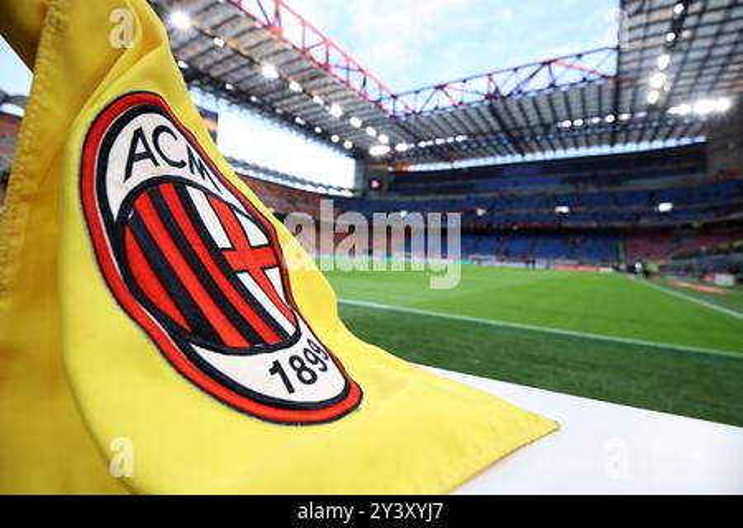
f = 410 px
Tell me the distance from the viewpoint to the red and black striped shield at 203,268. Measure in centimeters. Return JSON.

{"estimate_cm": 25.5}

